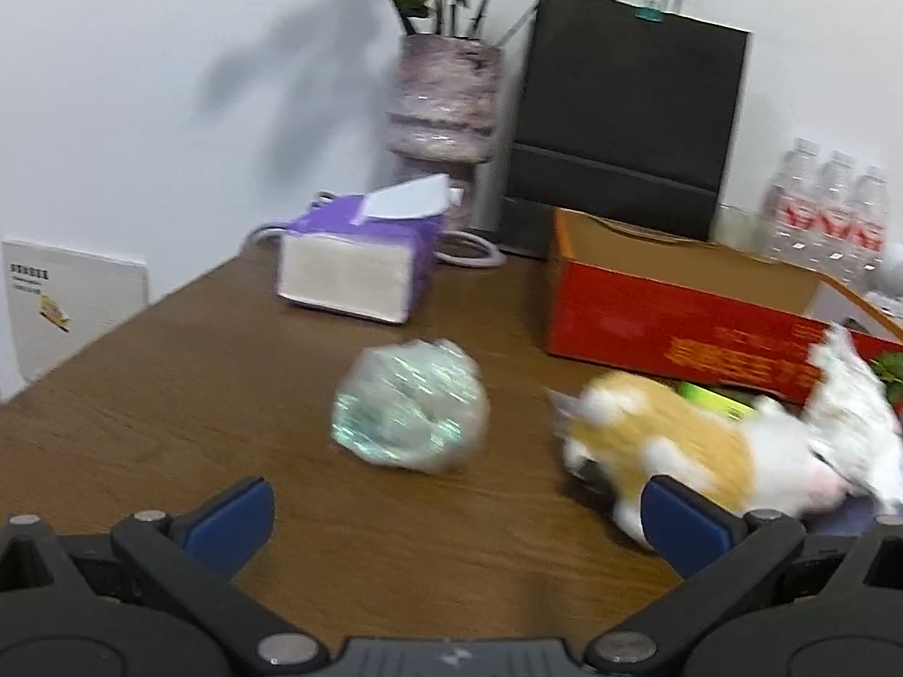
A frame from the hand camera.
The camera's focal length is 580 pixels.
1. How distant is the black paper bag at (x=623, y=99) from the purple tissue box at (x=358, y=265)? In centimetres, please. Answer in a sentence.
The purple tissue box at (x=358, y=265) and the black paper bag at (x=623, y=99) sit about 40.0 cm from each other.
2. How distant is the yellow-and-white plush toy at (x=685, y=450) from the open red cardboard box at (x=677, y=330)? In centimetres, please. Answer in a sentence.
The open red cardboard box at (x=677, y=330) and the yellow-and-white plush toy at (x=685, y=450) sit about 19.5 cm from each other.
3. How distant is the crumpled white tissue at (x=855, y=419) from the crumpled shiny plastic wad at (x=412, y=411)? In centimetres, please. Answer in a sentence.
The crumpled shiny plastic wad at (x=412, y=411) and the crumpled white tissue at (x=855, y=419) sit about 21.6 cm from each other.
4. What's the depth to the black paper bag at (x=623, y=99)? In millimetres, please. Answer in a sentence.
From where the picture was taken, the black paper bag at (x=623, y=99) is about 610 mm away.
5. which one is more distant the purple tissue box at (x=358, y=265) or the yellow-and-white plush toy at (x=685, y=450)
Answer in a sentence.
Of the purple tissue box at (x=358, y=265) and the yellow-and-white plush toy at (x=685, y=450), the camera is farther from the purple tissue box.
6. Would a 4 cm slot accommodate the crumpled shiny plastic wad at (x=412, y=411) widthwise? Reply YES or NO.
NO
